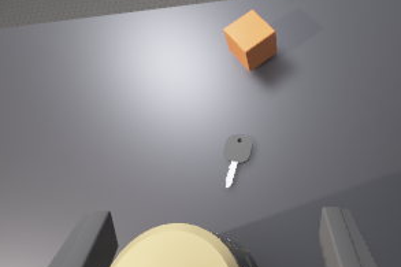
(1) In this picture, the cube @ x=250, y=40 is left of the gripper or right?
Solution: right
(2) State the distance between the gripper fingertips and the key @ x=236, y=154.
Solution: 6.9 inches
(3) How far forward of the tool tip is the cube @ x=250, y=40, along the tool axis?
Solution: 8.4 inches
